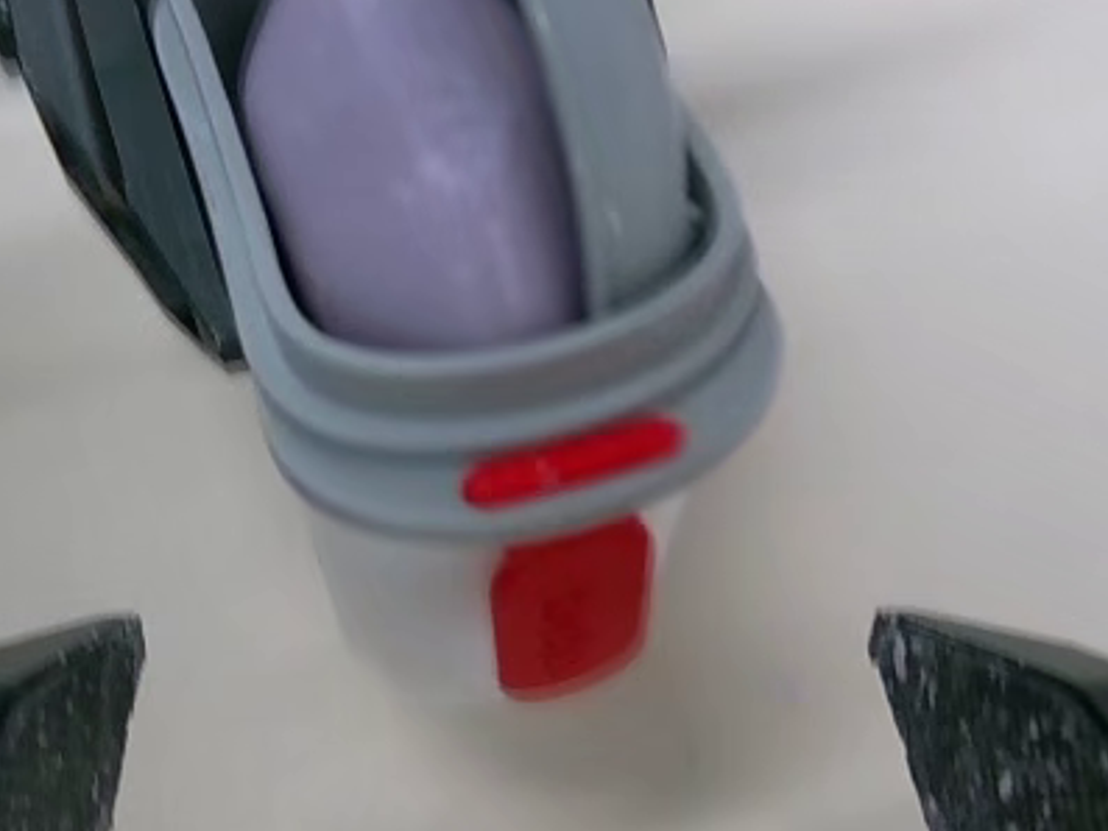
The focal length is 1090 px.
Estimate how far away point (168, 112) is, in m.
0.124
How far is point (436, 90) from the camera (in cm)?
10.3
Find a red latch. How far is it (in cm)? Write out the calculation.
Pixel: (570, 600)
Edges: (494, 632), (648, 590)
Apparent size = sqrt((648 - 494)**2 + (632 - 590)**2) = 160 px
Real size ~ 1.8 cm
Distance from the camera = focal length * real size / apparent size = 1090 * 1.8 / 160 = 12.3 cm
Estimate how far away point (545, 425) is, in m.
0.100
